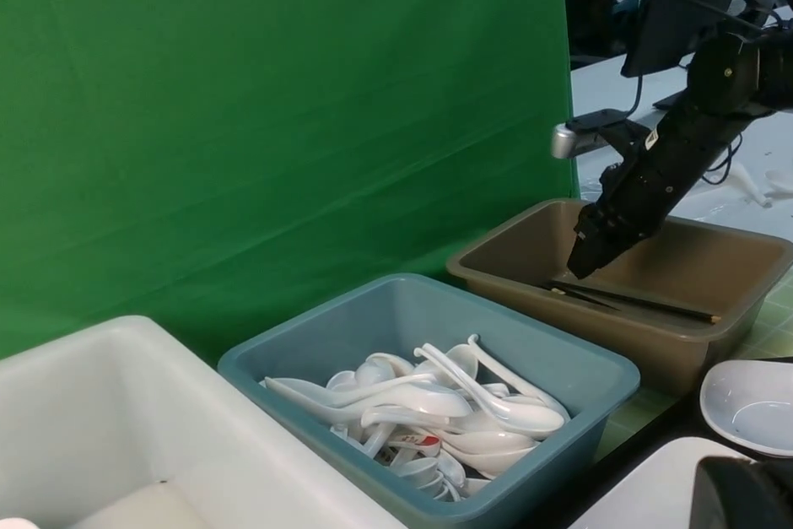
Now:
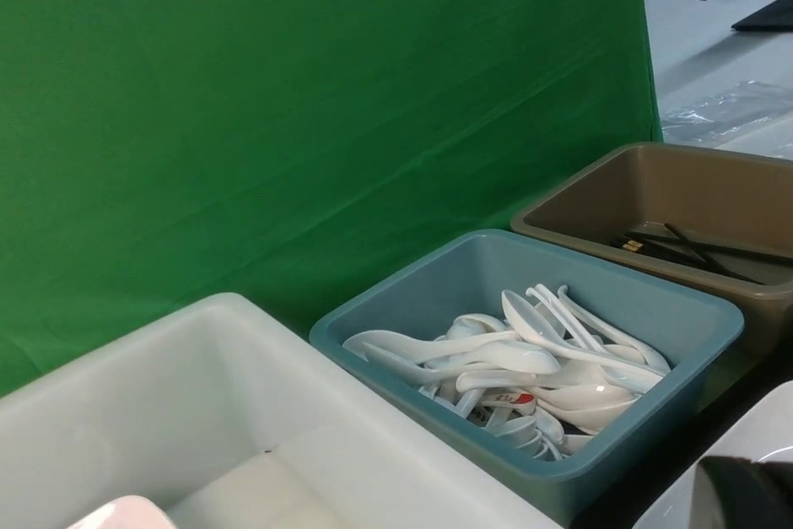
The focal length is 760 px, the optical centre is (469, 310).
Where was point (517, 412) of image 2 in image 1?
[421, 454]
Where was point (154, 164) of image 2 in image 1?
[73, 181]
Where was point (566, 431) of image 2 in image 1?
[467, 475]
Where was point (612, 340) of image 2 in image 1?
[517, 390]
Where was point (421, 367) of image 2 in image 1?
[333, 407]
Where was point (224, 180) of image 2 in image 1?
[144, 203]
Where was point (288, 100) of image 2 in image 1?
[218, 131]
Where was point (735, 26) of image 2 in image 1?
[656, 104]
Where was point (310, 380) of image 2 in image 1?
[214, 409]
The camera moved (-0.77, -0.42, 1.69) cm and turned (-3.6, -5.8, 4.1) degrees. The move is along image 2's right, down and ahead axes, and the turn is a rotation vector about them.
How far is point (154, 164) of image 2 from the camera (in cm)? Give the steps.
Same point in image 1: (73, 181)
Lens distortion: small
With the camera's turn undone = (73, 181) rotated by (3.6, 5.8, -4.1) degrees = (153, 164)
Shift in x = 153 - 154 = -1 px, too small to triangulate
Estimated depth ≈ 58.3 cm
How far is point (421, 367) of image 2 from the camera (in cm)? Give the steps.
Same point in image 1: (333, 407)
Lens distortion: small
With the camera's turn undone = (333, 407) rotated by (3.6, 5.8, -4.1) degrees = (417, 364)
Shift in x = 417 - 421 = -4 px, too small to triangulate
Estimated depth ≈ 65.7 cm
